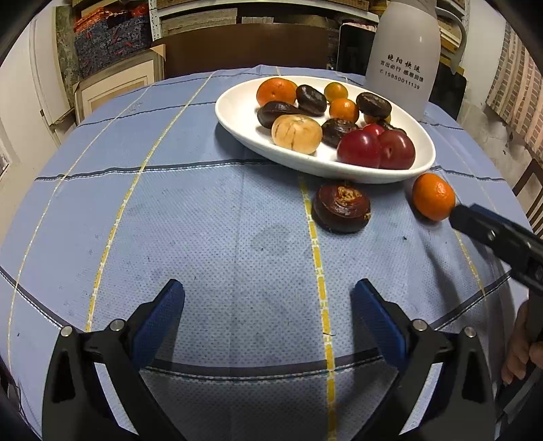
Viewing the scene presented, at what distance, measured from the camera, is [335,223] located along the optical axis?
0.131 m

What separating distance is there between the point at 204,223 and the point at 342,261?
0.322 feet

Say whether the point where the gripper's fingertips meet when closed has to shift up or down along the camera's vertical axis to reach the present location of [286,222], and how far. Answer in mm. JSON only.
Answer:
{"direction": "up", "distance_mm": 36}

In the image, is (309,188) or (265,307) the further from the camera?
(309,188)

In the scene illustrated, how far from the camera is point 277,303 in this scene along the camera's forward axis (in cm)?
11.3

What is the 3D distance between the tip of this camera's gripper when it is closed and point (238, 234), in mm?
35

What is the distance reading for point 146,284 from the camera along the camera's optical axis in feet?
0.377

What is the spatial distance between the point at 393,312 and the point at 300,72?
1.722 feet

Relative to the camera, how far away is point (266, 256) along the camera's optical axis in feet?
0.426

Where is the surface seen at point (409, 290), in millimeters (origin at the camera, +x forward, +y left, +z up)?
(114, -97, -46)

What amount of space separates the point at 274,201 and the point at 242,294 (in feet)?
0.241

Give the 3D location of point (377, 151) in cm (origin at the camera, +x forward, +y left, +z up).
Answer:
(14.2, -8.7, 5.7)

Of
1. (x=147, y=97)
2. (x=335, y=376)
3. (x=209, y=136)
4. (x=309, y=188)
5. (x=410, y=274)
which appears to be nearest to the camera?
(x=335, y=376)

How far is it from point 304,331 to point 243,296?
0.041 m

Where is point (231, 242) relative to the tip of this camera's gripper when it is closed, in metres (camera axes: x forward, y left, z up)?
(0.005, 0.024, 0.022)

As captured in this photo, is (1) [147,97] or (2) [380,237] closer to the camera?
(2) [380,237]

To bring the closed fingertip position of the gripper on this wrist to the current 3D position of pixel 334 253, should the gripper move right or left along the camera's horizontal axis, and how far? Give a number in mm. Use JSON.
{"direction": "right", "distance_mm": 44}

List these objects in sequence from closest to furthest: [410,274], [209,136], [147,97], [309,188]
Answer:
[410,274], [309,188], [209,136], [147,97]

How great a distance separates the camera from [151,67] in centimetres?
69.7

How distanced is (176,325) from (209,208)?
0.086m

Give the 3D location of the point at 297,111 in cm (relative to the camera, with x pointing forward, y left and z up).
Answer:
(17.6, -2.8, 10.6)

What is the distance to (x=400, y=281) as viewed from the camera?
0.119 m

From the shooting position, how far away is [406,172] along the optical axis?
0.422ft

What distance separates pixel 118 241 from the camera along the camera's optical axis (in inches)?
5.22

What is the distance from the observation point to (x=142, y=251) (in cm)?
12.9

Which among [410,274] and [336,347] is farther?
[410,274]

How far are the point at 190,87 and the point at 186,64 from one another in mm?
709
